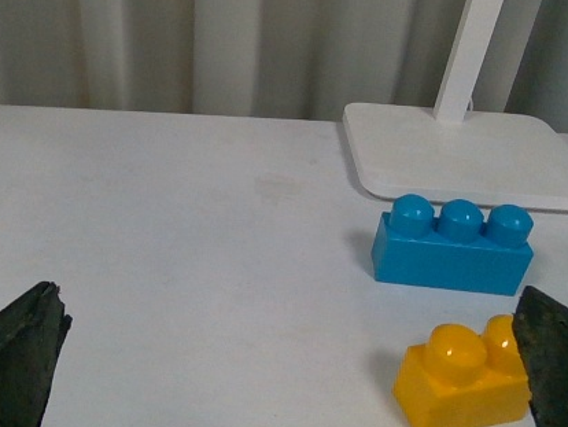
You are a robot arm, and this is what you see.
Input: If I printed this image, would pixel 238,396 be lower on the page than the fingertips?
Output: yes
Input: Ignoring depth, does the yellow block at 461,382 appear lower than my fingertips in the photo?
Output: yes
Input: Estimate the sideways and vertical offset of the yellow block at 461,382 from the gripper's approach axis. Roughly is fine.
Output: right: 10 cm, down: 13 cm
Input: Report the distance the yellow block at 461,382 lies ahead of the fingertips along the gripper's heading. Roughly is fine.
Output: roughly 10 cm
